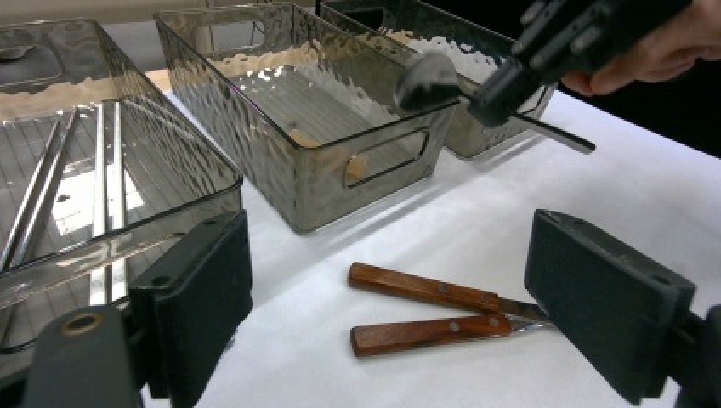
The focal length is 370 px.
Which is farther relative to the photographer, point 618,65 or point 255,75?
point 255,75

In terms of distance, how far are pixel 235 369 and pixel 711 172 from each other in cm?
54.0

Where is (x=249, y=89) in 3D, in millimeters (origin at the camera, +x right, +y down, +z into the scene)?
(-125, -130, 414)

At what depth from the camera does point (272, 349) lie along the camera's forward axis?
0.205m

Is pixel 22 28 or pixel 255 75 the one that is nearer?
pixel 22 28

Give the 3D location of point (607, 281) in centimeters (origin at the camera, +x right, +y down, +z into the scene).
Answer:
(4.7, 1.4, 6.9)

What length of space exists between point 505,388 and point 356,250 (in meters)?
0.125

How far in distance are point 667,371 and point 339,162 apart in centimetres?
19.8

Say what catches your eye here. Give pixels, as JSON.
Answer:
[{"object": "metal spoon", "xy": [441, 80]}]

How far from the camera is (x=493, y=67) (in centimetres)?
46.1

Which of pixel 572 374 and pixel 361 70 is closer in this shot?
pixel 572 374

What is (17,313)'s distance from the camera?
7.83 inches

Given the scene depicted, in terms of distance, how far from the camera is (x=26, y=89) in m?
0.316

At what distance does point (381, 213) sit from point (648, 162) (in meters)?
0.344

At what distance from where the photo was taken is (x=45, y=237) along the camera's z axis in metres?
0.236

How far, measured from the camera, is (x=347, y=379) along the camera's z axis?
19.9 cm

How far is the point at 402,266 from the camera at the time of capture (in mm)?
262

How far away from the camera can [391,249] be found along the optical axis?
0.272 metres
